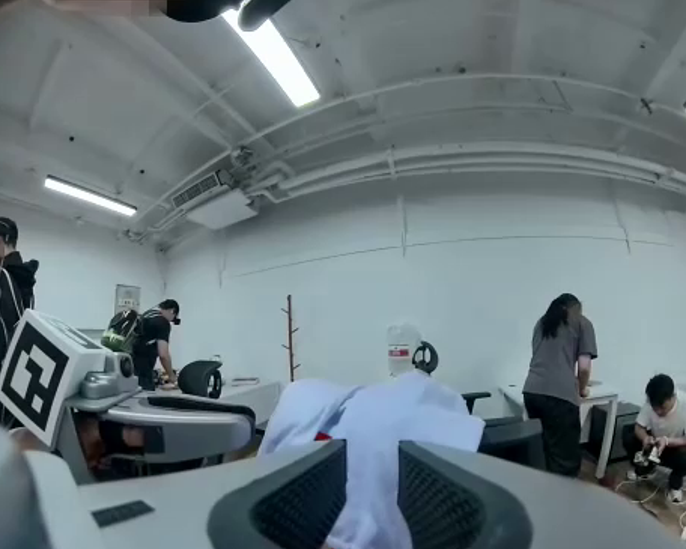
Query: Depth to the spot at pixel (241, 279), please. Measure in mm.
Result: Somewhere near 2895 millimetres.
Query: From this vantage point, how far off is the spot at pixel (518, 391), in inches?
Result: Roughly 48.1 inches.
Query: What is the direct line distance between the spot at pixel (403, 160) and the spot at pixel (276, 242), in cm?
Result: I'd say 170.5 centimetres.
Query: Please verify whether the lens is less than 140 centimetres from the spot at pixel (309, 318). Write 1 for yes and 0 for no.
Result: 0
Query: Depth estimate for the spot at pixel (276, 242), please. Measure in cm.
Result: The camera is 279.9 centimetres from the spot at pixel (276, 242).
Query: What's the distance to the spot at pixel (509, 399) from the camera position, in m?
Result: It's roughly 1.328 metres from the lens.
